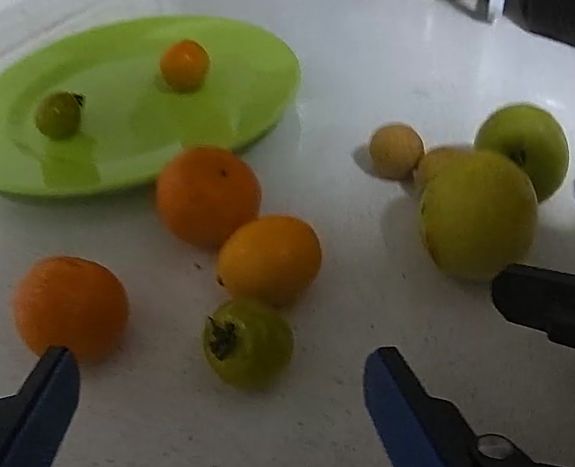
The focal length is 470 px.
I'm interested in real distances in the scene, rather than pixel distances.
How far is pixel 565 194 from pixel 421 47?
0.594ft

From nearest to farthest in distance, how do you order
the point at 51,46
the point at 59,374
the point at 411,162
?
the point at 59,374
the point at 411,162
the point at 51,46

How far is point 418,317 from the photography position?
0.569 ft

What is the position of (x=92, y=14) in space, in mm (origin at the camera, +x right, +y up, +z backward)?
(-195, 228, -421)

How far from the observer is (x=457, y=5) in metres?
0.44

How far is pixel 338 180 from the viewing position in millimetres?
228

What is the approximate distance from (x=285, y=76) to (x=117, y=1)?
0.976ft

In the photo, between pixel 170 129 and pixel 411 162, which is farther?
pixel 170 129

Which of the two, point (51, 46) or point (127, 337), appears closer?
point (127, 337)

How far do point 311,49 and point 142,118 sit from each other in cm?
14.7

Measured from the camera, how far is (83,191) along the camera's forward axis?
0.636ft

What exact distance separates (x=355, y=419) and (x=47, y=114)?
8.69 inches

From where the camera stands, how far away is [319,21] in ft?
1.26

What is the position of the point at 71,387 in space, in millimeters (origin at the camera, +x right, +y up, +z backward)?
(-49, -36, -97)

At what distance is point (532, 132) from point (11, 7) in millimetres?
436

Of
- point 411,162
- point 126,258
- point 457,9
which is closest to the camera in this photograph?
point 126,258

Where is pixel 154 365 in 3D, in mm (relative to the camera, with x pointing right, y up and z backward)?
(-46, -47, -157)

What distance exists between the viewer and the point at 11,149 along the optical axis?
23.0 cm

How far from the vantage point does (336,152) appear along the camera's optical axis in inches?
9.62

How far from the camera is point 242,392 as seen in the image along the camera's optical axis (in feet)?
0.50

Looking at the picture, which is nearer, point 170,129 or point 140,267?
point 140,267

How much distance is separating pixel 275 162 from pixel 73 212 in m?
0.10

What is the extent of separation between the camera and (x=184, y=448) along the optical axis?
0.447 feet
